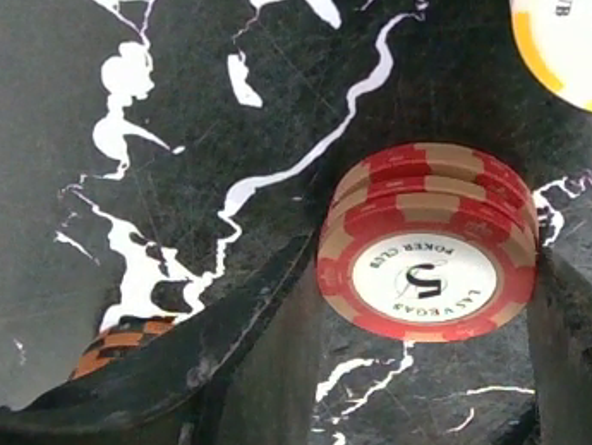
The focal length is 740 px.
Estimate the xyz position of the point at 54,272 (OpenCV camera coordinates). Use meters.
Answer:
(-0.052, 0.011, 0.178)

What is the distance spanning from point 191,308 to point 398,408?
0.06m

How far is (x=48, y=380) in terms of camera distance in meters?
0.22

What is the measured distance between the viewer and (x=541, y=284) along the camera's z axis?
0.12 m

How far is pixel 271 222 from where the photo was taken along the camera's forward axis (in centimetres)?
15.2

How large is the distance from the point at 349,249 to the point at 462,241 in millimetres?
20

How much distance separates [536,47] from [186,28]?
0.181ft

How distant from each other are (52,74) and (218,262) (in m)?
0.05

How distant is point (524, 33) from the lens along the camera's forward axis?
10.1 centimetres

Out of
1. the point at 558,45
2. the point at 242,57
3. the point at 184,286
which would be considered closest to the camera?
the point at 558,45

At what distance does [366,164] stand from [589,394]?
61 millimetres

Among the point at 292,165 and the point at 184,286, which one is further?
the point at 184,286

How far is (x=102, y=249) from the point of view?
0.555 ft

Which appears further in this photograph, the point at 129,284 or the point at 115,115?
the point at 129,284

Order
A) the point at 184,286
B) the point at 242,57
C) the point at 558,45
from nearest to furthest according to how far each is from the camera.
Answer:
the point at 558,45 < the point at 242,57 < the point at 184,286

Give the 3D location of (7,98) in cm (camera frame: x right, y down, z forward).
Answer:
(-5.0, -2.2, 14.0)

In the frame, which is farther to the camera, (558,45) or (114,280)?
(114,280)

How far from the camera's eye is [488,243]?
12.4 cm

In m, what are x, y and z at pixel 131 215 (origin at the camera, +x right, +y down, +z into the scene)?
(-0.032, -0.002, 0.159)

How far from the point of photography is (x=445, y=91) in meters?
0.12

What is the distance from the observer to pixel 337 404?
204 mm

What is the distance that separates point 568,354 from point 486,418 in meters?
0.11

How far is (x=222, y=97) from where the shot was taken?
0.427 feet
